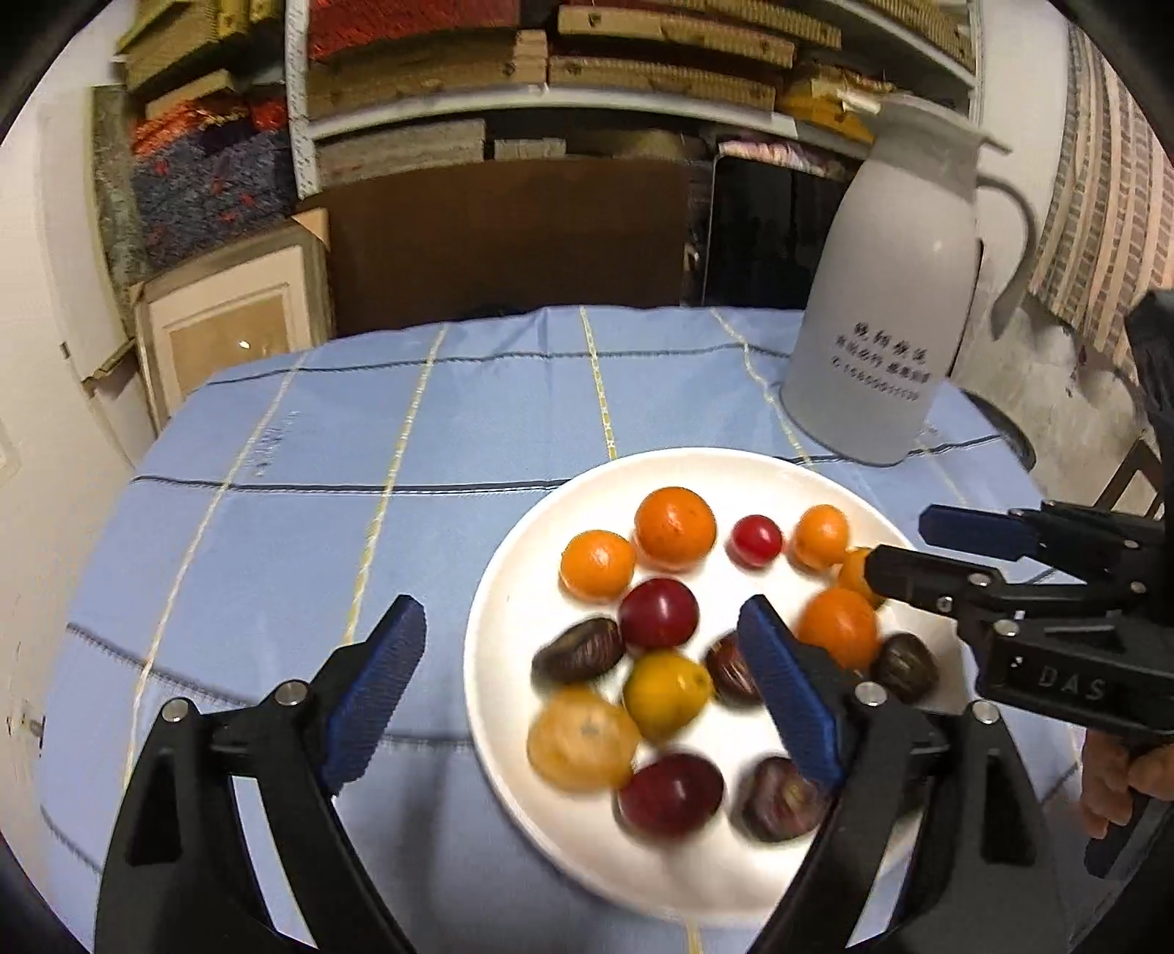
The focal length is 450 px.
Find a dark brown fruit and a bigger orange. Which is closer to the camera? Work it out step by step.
Dark brown fruit: pixel (588, 650), depth ≈ 17.1 cm
Bigger orange: pixel (674, 521), depth ≈ 22.1 cm
Compare the depths: 17.1 < 22.1
Answer: dark brown fruit
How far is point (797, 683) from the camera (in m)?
0.077
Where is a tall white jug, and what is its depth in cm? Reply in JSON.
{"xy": [899, 266], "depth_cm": 22.5}
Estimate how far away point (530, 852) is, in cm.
14.1
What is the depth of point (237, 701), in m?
0.172
